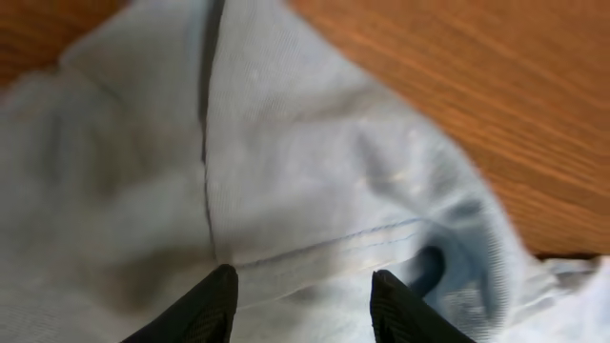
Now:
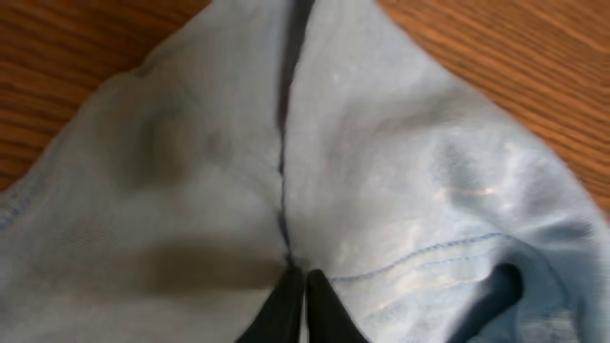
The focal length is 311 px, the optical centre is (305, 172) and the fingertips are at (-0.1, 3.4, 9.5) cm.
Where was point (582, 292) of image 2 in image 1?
[483, 262]
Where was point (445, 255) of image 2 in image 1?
[369, 240]
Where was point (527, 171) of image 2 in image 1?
[430, 157]
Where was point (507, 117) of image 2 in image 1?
[410, 109]
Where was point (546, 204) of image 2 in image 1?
[447, 185]
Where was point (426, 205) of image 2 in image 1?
[347, 193]
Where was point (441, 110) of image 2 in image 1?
[352, 104]
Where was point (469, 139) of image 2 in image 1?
[376, 129]
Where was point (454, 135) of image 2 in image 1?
[363, 125]
